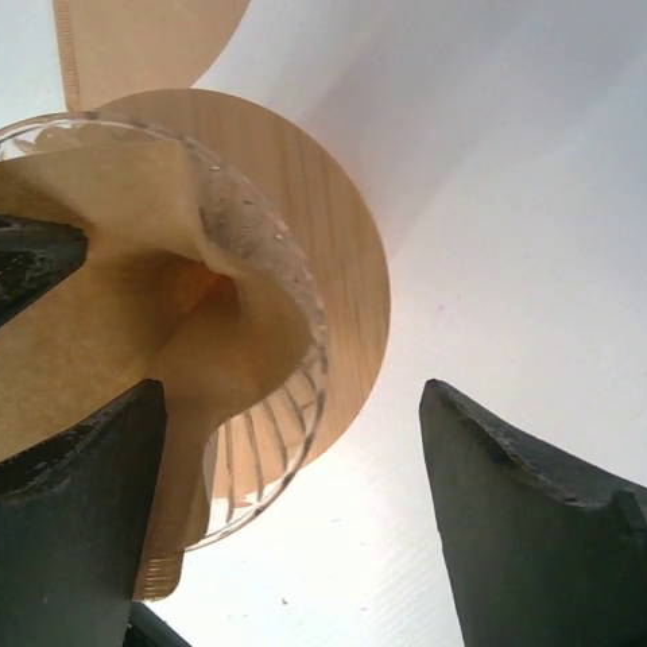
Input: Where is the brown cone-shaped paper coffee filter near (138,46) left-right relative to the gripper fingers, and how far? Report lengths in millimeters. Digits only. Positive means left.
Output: +81
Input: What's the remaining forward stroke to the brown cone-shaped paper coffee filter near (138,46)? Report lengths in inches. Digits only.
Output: 8.5
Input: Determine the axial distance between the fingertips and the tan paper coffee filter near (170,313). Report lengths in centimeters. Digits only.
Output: 3.1
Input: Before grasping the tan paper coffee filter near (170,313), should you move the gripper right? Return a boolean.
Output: False
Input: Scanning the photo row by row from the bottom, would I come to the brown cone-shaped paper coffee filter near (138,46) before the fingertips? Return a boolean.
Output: False
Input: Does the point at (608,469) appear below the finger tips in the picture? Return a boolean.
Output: True
